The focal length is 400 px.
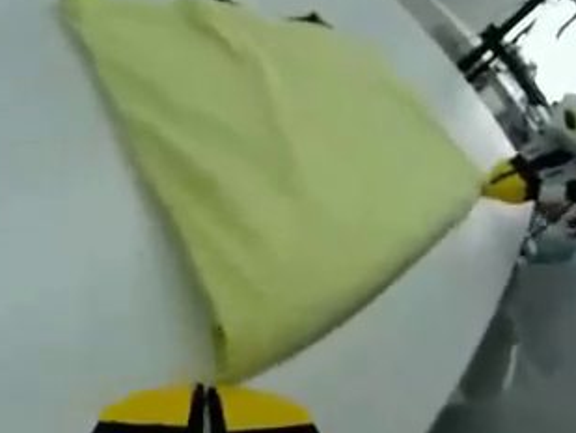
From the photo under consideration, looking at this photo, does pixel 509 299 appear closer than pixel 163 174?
No

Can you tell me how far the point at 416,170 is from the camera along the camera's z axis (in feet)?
0.942

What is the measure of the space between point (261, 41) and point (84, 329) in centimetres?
21.7

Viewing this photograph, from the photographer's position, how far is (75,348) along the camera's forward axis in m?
0.100

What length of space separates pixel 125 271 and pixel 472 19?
4997mm

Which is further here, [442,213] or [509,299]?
[509,299]

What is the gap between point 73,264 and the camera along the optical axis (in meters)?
0.113

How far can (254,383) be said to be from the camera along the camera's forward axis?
5.31 inches

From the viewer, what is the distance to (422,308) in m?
0.227

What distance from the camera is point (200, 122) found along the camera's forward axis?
170 mm

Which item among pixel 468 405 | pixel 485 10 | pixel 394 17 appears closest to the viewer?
pixel 468 405

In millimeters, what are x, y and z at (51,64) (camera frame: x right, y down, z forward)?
(-102, -69, 144)

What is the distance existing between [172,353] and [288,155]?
111 millimetres

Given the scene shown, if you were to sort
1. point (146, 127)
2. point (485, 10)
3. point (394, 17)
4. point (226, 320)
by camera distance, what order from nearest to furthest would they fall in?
1. point (226, 320)
2. point (146, 127)
3. point (394, 17)
4. point (485, 10)

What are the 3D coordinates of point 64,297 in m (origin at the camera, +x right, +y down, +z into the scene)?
(-0.068, 0.025, 0.105)

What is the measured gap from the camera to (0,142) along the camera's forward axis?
0.371 feet

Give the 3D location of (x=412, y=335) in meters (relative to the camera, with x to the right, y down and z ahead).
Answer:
(0.073, 0.065, 0.209)

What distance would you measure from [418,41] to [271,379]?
2.335 ft

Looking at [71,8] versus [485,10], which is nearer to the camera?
[71,8]

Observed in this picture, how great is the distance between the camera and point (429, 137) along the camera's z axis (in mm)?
351

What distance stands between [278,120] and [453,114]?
418 mm

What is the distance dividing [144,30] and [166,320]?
0.152 m

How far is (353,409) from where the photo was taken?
15.7cm
